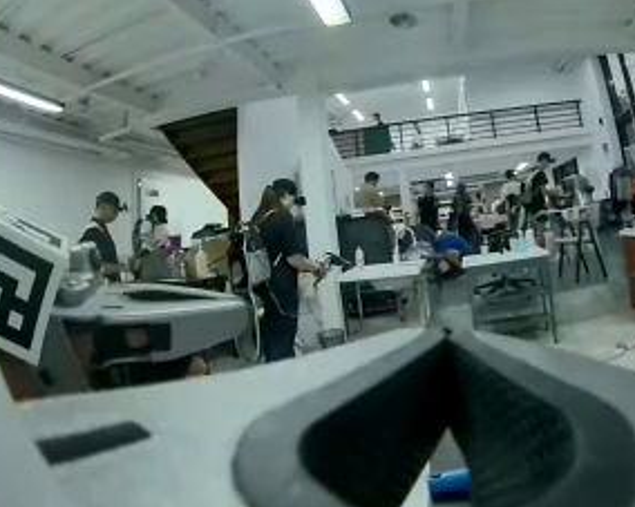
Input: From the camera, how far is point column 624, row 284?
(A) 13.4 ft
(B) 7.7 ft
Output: B
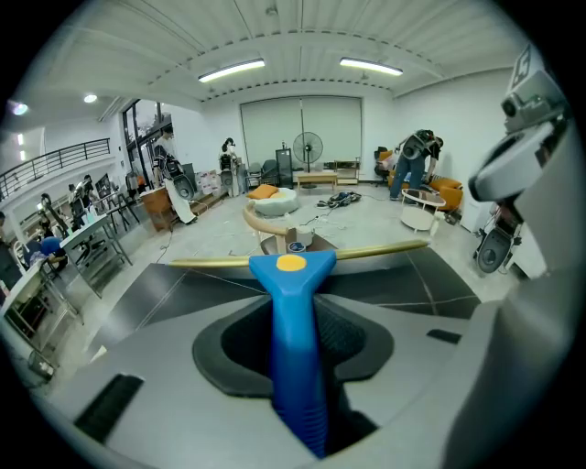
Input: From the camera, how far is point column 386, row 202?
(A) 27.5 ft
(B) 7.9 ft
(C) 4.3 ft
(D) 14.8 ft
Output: B
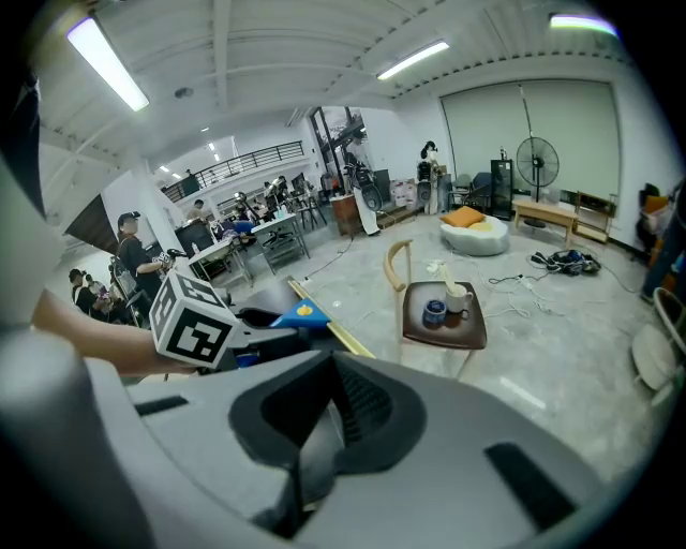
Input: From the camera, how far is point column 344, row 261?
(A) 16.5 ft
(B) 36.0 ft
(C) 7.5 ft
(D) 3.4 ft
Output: C
